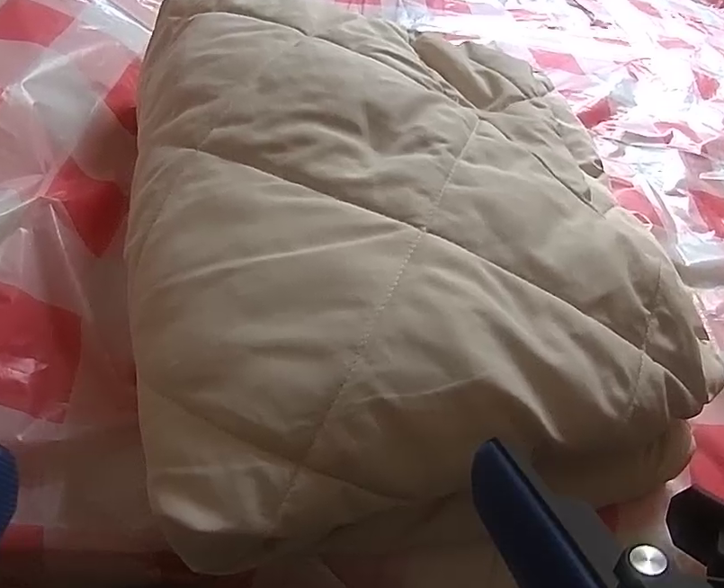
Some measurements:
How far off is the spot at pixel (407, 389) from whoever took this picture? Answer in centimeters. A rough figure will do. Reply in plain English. The range from the camera to the spot at pixel (407, 389) is 17 cm.
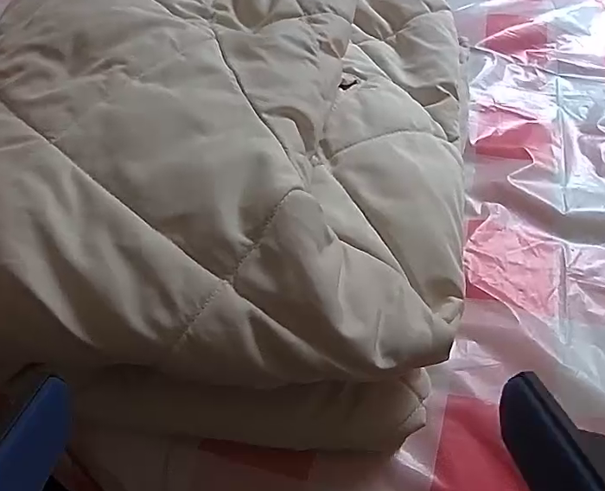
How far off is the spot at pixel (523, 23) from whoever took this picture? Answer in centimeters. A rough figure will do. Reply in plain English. The range from the camera to the spot at pixel (523, 23) is 42 cm.
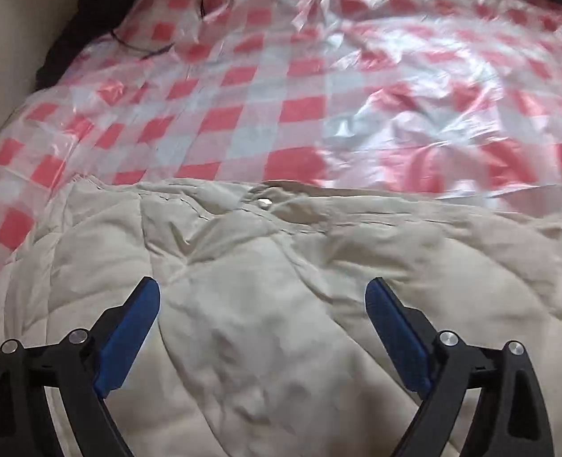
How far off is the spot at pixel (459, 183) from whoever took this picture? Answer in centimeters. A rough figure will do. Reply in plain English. The range from the camera to the spot at pixel (459, 183) is 21 cm.
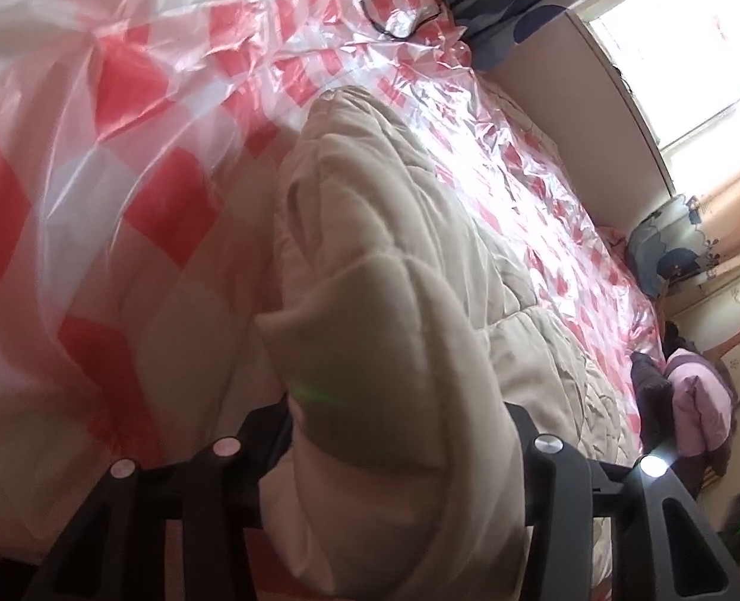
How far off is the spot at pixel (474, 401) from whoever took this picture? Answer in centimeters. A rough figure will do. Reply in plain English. The range from the camera to the spot at pixel (474, 401) is 7 cm.
